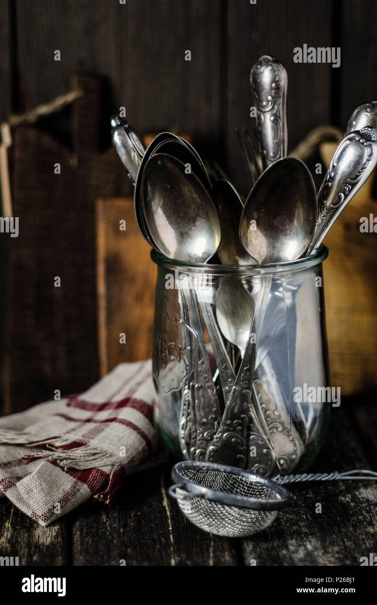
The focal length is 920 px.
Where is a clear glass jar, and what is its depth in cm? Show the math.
Location: (231, 355)
Opposite edges: (227, 266), (257, 471)
Apparent size = sqrt((257 - 227)^2 + (471 - 266)^2) = 207 px
Physical size ≈ 13.6 cm
Distance from the camera = focal length * physical size / apparent size = 920 * 13.6 / 207 = 60.4 cm
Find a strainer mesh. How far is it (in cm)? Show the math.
Location: (225, 512)
Opposite edges: (176, 490), (274, 516)
Apparent size = sqrt((274 - 176)^2 + (516 - 490)^2) = 101 px
Physical size ≈ 6.2 cm
Distance from the camera = focal length * physical size / apparent size = 920 * 6.2 / 101 = 56.5 cm
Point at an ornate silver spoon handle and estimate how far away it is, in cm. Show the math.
Location: (242, 411)
Opposite edges: (238, 467), (267, 276)
Apparent size = sqrt((267 - 238)^2 + (467 - 276)^2) = 193 px
Physical size ≈ 12.4 cm
Distance from the camera = focal length * physical size / apparent size = 920 * 12.4 / 193 = 59.1 cm
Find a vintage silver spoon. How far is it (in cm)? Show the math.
Location: (292, 233)
Opposite edges: (227, 461), (290, 161)
Apparent size = sqrt((290 - 227)^2 + (461 - 161)^2) = 307 px
Physical size ≈ 19.5 cm
Distance from the camera = focal length * physical size / apparent size = 920 * 19.5 / 307 = 58.4 cm
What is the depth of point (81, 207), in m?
0.811
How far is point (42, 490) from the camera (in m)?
0.602
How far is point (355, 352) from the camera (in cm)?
78.4
